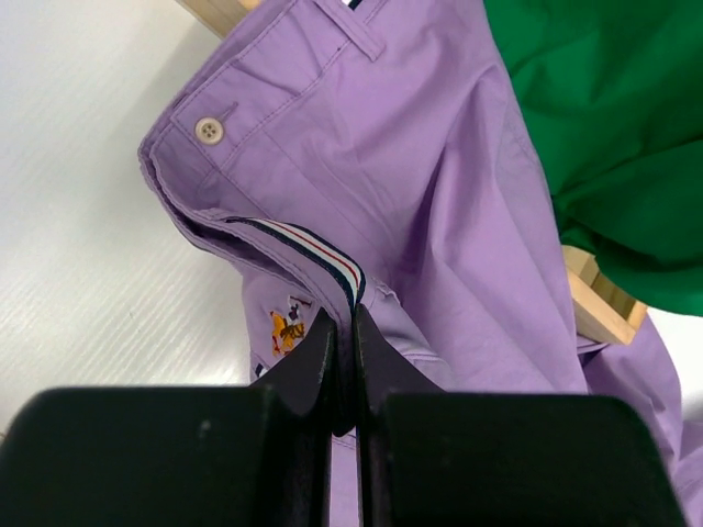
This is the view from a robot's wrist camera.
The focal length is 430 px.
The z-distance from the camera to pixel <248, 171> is 25 cm.
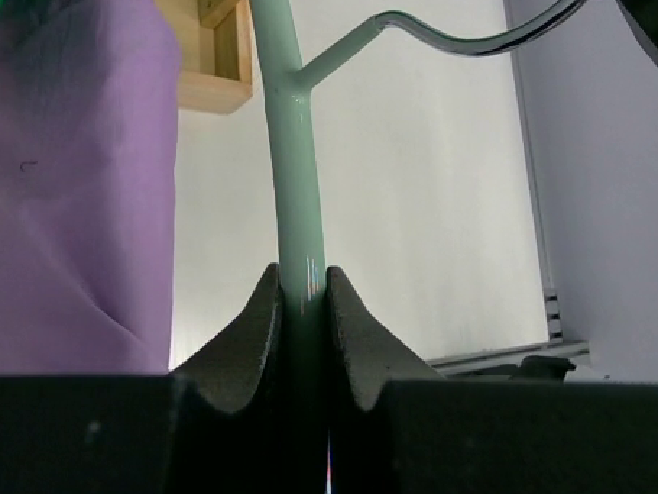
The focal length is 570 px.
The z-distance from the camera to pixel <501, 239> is 85 cm.
